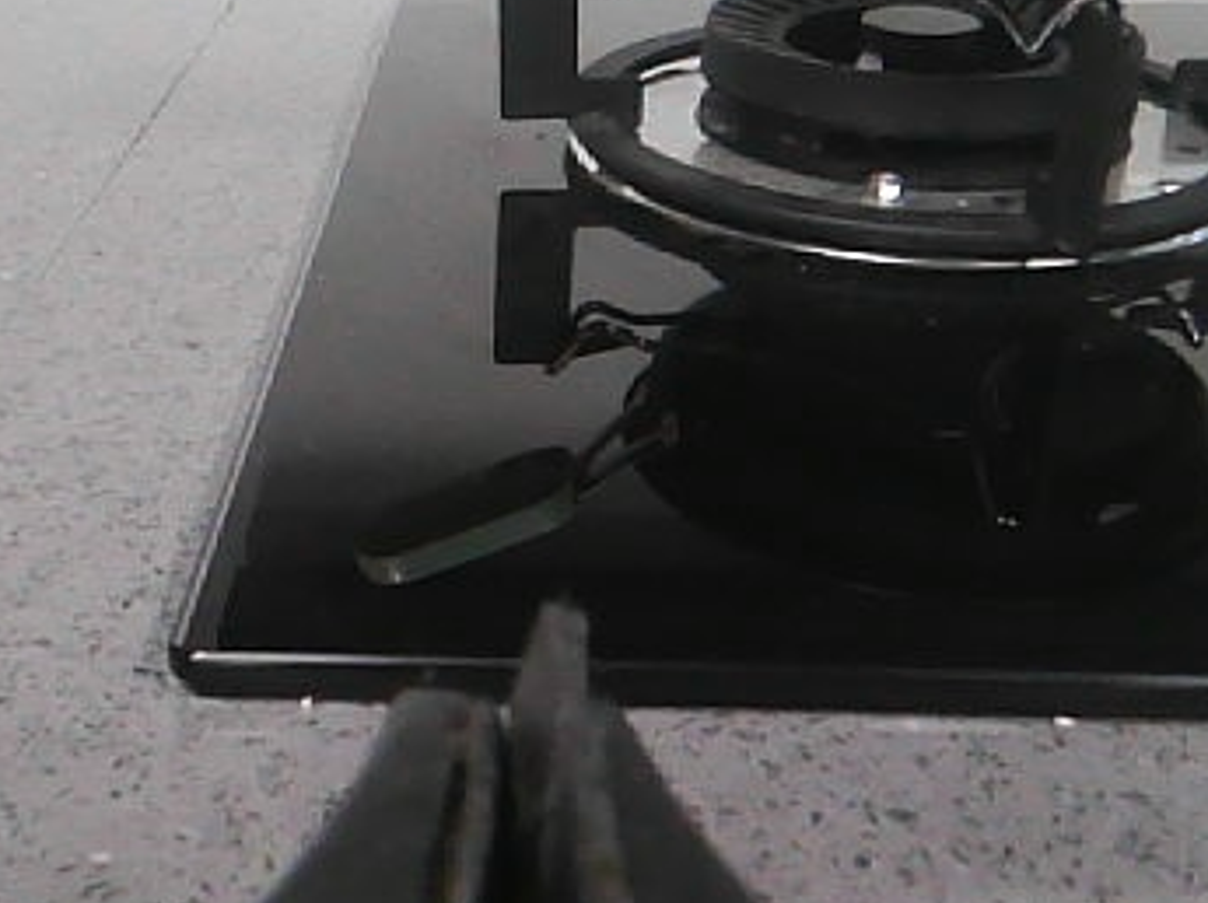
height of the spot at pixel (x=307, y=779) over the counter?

0.0 centimetres

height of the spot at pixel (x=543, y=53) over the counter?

3.4 centimetres

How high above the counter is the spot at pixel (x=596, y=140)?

1.6 centimetres

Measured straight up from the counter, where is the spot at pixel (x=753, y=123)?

2.1 centimetres

